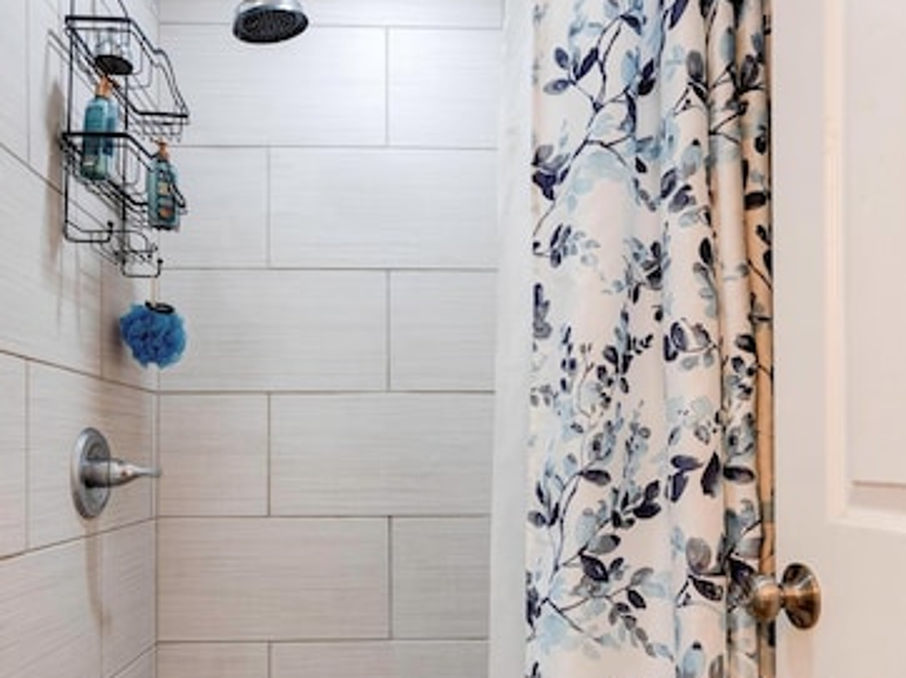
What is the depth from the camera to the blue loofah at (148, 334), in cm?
139.7
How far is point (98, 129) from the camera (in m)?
1.188
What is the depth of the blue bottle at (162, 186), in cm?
138.4
